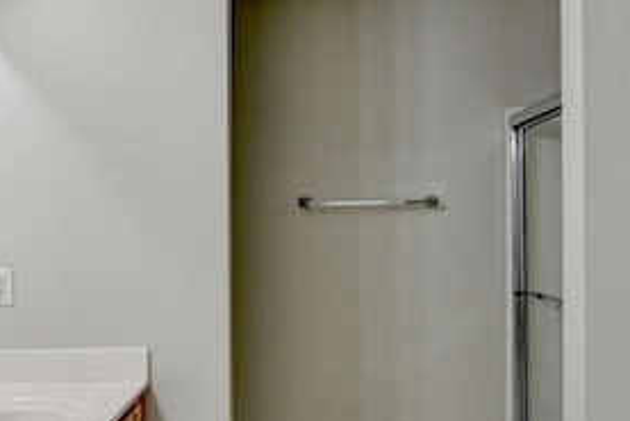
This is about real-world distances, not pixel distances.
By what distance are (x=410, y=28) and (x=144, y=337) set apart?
2.01 metres

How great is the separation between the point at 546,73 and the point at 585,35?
4.90ft

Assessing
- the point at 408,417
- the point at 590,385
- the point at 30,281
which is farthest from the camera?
the point at 408,417

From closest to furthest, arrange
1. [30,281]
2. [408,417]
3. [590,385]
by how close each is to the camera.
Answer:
1. [590,385]
2. [30,281]
3. [408,417]

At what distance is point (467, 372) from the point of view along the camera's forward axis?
3017 mm

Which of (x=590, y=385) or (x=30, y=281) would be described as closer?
(x=590, y=385)

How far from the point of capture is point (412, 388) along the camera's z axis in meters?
3.01

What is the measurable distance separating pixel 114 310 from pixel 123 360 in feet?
0.54

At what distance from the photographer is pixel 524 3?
3.09 m

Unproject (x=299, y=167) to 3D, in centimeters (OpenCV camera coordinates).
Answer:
(-8, -21, 304)

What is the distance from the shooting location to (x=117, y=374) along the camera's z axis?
1.94 m

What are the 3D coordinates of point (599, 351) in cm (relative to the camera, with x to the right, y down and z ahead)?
(77, 39, 165)

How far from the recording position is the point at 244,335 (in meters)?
3.00

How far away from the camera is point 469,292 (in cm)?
303

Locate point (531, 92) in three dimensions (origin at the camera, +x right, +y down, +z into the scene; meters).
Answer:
(1.08, -0.59, 3.08)

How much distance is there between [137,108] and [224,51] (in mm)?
338

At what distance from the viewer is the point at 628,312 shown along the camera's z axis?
1.65 meters

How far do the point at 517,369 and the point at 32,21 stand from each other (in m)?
2.57

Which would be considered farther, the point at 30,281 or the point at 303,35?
the point at 303,35

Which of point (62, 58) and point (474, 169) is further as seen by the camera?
point (474, 169)

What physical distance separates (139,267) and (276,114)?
1323 millimetres

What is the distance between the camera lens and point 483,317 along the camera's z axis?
3.02 m

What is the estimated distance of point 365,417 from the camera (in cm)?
300
